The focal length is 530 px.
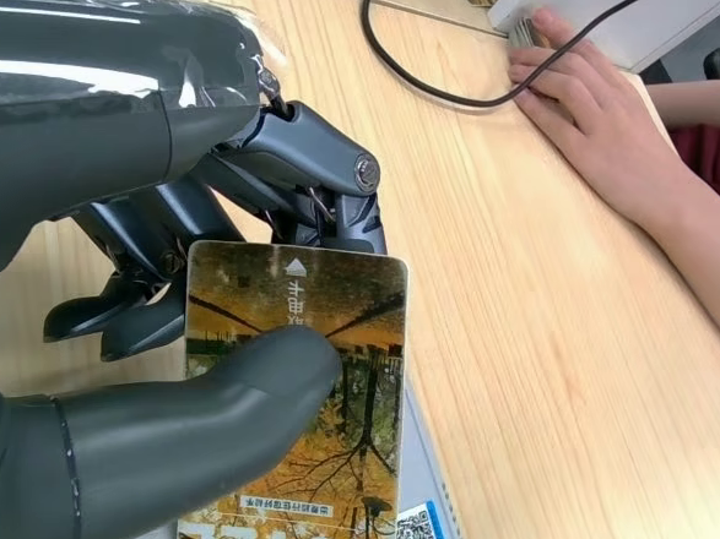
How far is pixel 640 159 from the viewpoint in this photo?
372mm

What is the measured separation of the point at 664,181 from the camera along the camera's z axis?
14.74 inches

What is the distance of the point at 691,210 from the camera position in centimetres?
37.7

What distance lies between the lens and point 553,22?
39.1 cm

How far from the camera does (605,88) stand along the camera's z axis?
37.4cm
